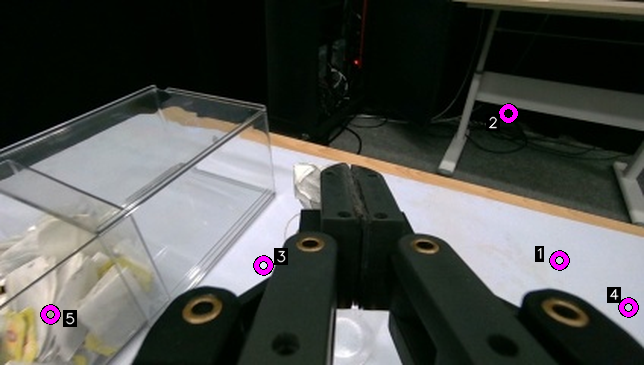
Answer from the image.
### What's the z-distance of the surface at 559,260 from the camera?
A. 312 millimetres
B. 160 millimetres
A

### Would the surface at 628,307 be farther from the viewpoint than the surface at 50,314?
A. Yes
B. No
A

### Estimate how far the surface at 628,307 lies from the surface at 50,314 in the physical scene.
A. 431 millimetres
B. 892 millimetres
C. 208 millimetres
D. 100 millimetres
A

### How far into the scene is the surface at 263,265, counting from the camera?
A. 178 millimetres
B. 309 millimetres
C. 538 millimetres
B

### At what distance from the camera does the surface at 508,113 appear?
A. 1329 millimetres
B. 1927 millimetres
B

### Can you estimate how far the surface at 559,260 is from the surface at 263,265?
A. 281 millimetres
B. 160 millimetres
A

